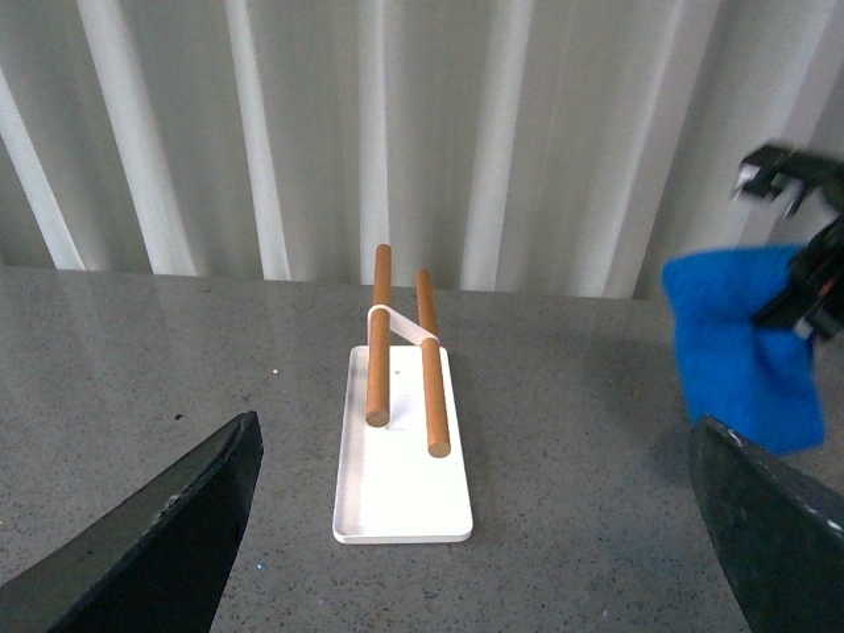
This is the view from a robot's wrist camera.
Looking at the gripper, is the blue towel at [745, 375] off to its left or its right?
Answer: Right.
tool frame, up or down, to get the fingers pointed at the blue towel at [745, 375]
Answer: Down.
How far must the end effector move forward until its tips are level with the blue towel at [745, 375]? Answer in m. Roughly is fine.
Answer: 0.23 metres.
